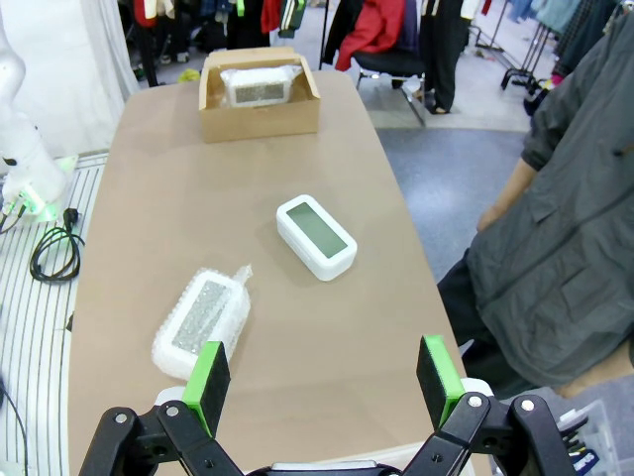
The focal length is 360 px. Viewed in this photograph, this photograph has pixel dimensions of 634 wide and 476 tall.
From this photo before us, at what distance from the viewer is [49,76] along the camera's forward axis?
1.318 meters

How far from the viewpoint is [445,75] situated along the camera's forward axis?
215.9cm

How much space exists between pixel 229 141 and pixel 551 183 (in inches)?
24.24

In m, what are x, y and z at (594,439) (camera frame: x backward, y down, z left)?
(-1.133, 0.894, -1.289)

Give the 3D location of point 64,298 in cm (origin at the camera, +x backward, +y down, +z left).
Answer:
(-64.0, 11.2, 54.1)

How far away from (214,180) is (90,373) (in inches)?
16.05

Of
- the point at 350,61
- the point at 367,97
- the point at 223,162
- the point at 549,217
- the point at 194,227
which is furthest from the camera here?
the point at 367,97

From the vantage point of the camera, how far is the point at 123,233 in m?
0.583

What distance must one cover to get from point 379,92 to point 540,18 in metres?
2.154

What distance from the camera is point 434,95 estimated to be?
7.554 ft

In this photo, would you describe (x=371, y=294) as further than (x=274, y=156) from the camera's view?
No

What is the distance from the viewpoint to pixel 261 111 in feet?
2.218

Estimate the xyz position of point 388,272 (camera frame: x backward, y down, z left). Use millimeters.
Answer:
(-574, 41, -116)

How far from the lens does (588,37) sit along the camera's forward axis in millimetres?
1775

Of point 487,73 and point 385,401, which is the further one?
point 487,73

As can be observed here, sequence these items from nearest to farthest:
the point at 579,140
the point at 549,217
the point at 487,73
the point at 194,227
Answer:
the point at 579,140 < the point at 549,217 < the point at 194,227 < the point at 487,73

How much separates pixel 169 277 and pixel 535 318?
0.599m

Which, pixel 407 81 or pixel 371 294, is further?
pixel 407 81

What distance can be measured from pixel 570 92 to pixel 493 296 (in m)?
0.389

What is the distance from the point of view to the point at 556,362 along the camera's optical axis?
501 mm

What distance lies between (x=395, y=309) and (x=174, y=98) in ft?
2.370

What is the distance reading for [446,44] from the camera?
1989 millimetres

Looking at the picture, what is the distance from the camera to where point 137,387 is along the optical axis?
0.442m
